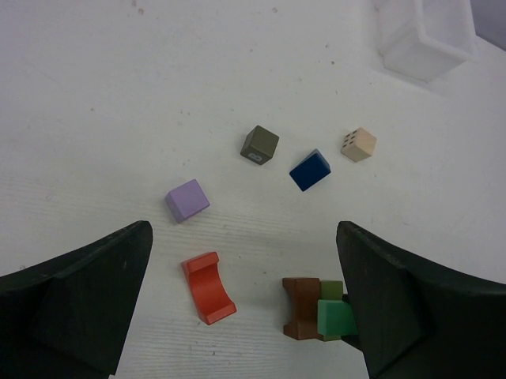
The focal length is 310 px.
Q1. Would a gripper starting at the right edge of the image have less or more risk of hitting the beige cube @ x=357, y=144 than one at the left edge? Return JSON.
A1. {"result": "more"}

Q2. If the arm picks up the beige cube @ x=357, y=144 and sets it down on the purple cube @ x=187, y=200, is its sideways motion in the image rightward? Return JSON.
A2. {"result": "no"}

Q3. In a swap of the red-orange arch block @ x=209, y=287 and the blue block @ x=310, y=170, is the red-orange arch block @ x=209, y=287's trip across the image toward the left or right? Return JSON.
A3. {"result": "right"}

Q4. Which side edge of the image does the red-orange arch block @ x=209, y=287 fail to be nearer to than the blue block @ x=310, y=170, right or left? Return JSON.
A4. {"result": "right"}

